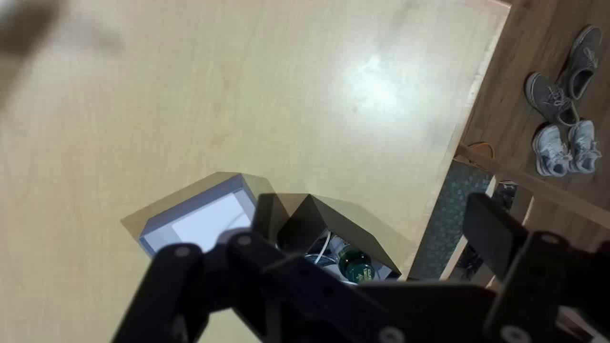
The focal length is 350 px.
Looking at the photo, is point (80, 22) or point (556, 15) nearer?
point (80, 22)

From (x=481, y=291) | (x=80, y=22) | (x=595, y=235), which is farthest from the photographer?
(x=595, y=235)

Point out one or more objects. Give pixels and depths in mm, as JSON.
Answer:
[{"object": "green-capped bottle", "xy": [357, 268], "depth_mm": 503}]

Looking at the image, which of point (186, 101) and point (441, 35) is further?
point (441, 35)

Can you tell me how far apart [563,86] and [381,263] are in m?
1.627

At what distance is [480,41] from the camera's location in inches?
20.98

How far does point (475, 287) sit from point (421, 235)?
0.581 meters

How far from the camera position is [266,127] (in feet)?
1.674

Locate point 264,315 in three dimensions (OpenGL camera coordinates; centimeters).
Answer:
(-1.2, -4.1, -10.1)

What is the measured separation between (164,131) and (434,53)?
0.409m

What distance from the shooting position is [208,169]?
0.514 m

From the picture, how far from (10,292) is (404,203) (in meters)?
0.629

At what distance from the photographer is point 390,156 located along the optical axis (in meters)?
0.571

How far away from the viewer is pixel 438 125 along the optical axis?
56.9 cm

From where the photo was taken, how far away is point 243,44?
0.464 meters

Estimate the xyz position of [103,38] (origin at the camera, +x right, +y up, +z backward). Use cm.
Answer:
(-25.0, 16.4, -42.9)

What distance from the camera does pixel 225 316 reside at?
2.008 feet

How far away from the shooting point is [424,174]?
0.597m
